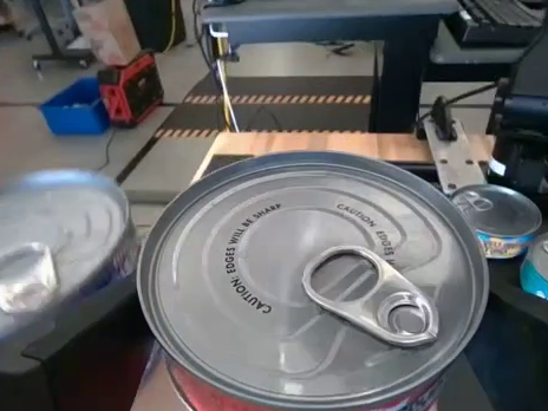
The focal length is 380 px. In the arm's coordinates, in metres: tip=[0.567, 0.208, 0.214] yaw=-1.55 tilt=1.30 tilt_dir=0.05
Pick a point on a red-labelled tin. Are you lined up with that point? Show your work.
Red-labelled tin: at (311, 284)
Where the gripper would land if it went straight down: (306, 282)
Offset right in the picture ≈ 0.001 m
Offset up in the picture ≈ -0.015 m
Picture right, in the arm's axes = (cos(yaw), sin(yaw)) = (cos(-1.55), sin(-1.55)) = (0.021, -1.000)
Picture up, in the arm's axes = (-sin(yaw), cos(yaw)) = (1.000, 0.021)
Move = offset right × picture right + offset up × picture up = 0.001 × (0.021, -1.000) + (-0.015) × (1.000, 0.021) = (-0.015, -0.001) m
New position = tip + move = (0.567, 0.208) + (-0.015, -0.001) = (0.552, 0.207) m
Length of the move = √((-0.015)² + (-0.001)²) = 0.015 m
Lined up (within 0.02 m)? 0.015 < 0.02, so yes
